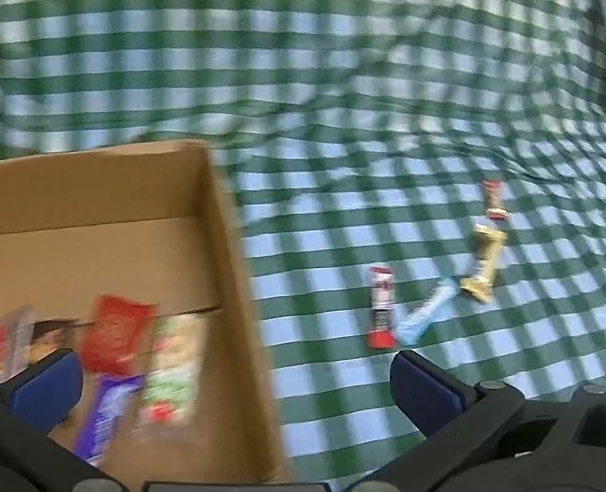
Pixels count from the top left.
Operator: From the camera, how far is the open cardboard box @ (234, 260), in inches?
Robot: Estimated at 14.6 in.
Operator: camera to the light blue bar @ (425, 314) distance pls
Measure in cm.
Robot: Looks like 49.6 cm.
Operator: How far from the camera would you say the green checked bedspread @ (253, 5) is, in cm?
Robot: Close to 60.3 cm.
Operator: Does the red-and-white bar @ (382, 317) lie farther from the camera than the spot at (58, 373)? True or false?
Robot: True
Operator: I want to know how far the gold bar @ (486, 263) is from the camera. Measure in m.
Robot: I'd estimate 0.529 m.
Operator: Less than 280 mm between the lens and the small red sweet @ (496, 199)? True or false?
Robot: False
